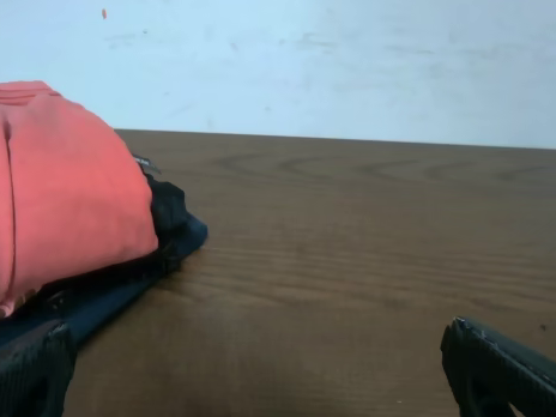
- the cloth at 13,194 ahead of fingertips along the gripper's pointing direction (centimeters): 10.5
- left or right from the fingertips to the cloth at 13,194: left
